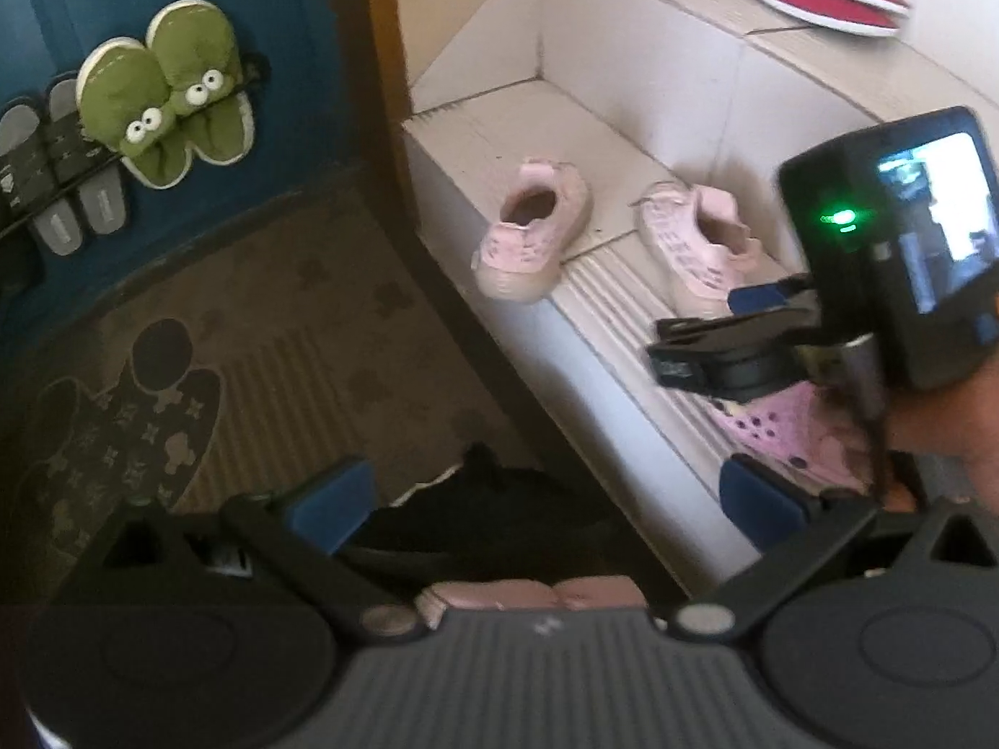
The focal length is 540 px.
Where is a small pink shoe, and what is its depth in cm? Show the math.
Pixel: (516, 262)
Edges: (500, 215), (566, 249)
Size in the image = √((566 - 500)² + (249 - 215)²) = 74 px
True size ≈ 5.8 cm
Distance = focal length · true size / size in the image = 540 · 5.8 / 74 = 42.3 cm
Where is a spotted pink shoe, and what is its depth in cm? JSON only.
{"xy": [780, 424], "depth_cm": 31.1}
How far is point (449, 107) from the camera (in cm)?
59.3
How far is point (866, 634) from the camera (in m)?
0.049
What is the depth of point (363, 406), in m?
0.551
